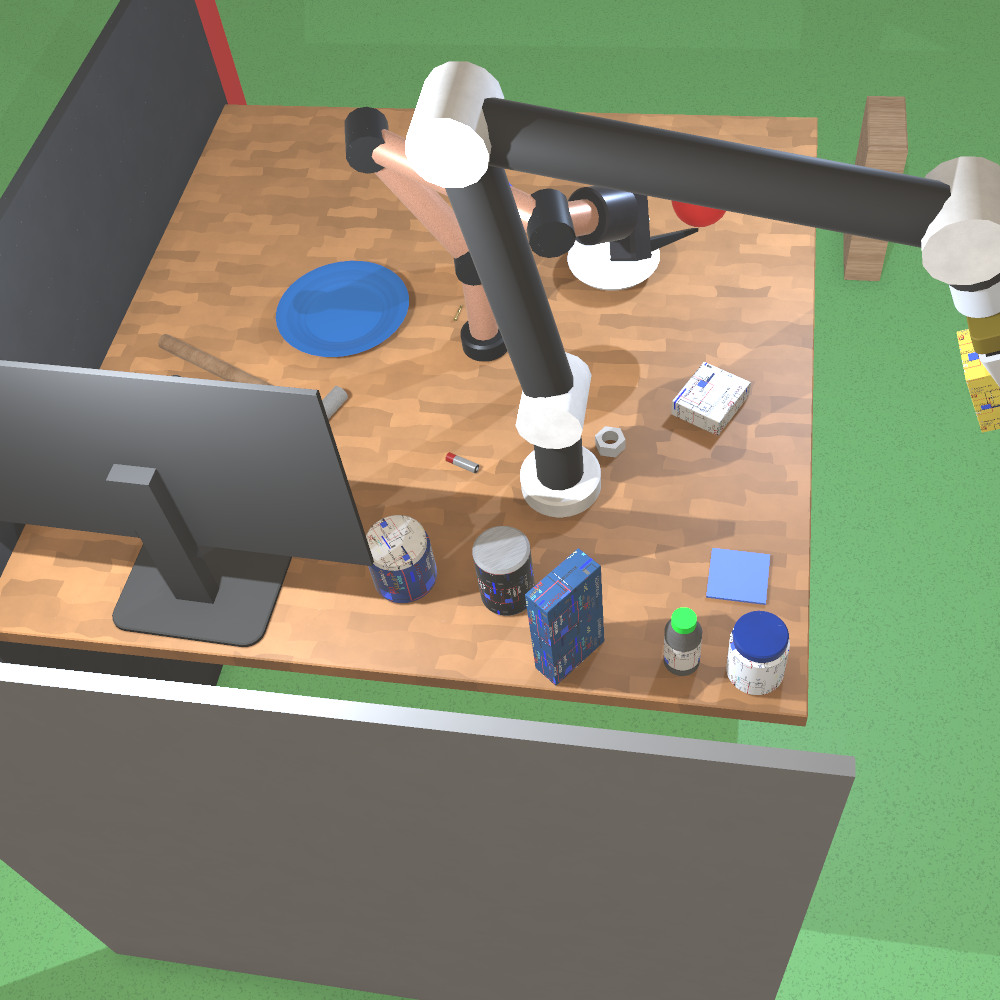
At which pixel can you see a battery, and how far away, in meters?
[462, 462], 1.731 meters

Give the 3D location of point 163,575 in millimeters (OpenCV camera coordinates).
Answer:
(-447, 100, 1592)

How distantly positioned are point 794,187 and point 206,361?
3.392ft

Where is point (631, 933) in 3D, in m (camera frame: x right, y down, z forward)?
(0.173, 0.572, 1.581)

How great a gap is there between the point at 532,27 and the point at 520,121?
2849 mm

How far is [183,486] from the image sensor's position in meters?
1.451

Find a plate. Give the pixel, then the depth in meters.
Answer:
[342, 308], 1.955 meters

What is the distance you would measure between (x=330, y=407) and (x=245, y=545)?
0.341m

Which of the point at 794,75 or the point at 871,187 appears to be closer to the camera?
the point at 871,187

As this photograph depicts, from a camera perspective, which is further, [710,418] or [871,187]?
[710,418]

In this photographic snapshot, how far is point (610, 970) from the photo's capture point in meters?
1.743

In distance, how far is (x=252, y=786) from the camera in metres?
1.363

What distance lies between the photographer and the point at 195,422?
1.336m

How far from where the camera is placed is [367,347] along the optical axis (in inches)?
73.91

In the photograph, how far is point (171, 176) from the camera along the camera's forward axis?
83.71 inches

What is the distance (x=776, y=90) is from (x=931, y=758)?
209.2 cm

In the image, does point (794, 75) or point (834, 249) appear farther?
point (794, 75)

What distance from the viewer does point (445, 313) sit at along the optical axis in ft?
6.338

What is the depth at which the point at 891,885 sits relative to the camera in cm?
213.7
